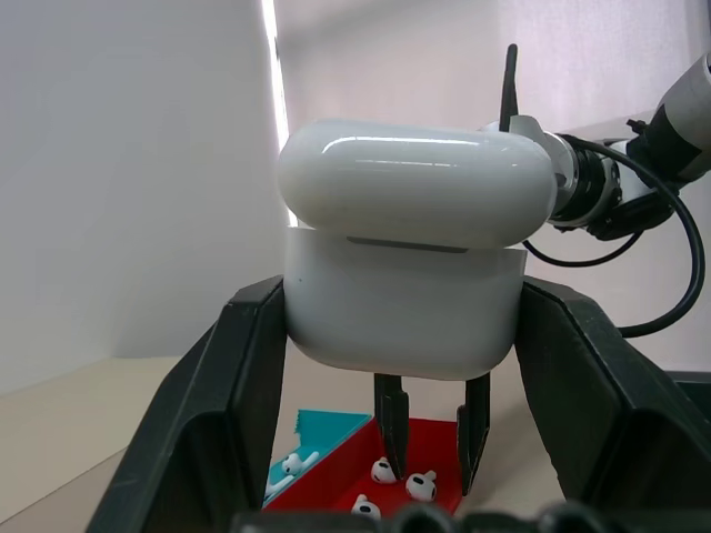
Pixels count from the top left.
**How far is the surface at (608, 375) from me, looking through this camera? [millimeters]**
62

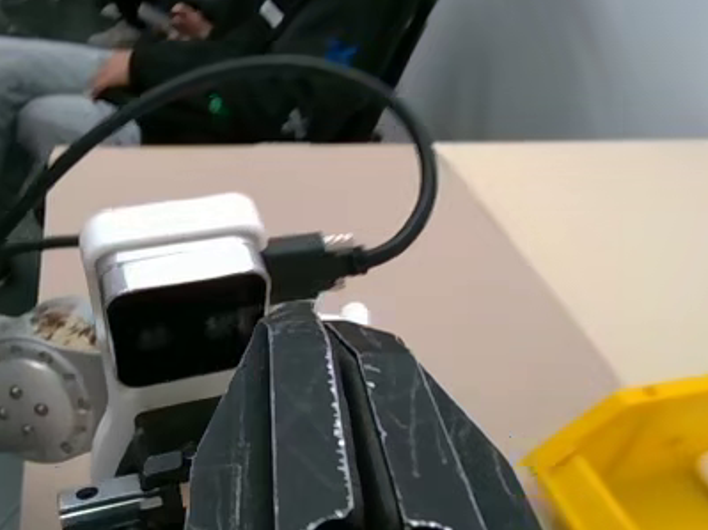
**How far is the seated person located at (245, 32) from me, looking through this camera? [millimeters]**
1054

